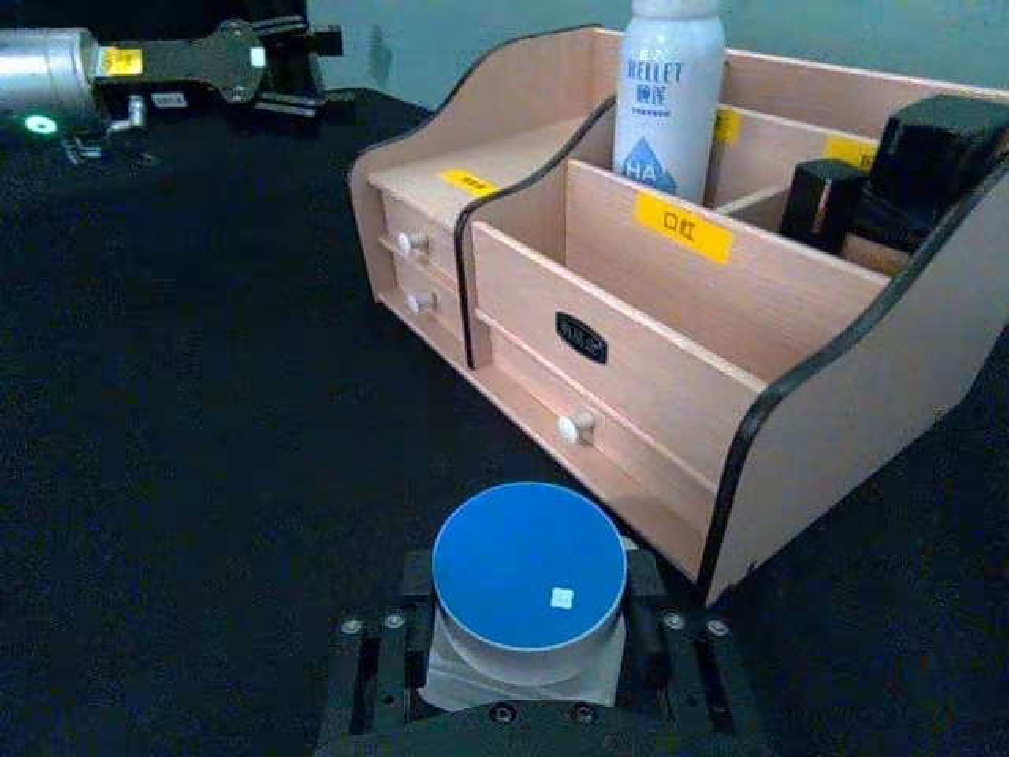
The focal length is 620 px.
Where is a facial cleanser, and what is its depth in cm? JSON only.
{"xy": [670, 96], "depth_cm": 25.7}
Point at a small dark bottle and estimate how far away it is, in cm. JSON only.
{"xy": [946, 149], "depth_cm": 18.3}
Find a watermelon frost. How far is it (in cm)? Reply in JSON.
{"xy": [530, 568], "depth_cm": 14.6}
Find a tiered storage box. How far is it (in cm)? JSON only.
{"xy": [631, 316], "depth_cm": 21.2}
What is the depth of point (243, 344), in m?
0.37
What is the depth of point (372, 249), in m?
0.38
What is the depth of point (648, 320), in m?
0.21
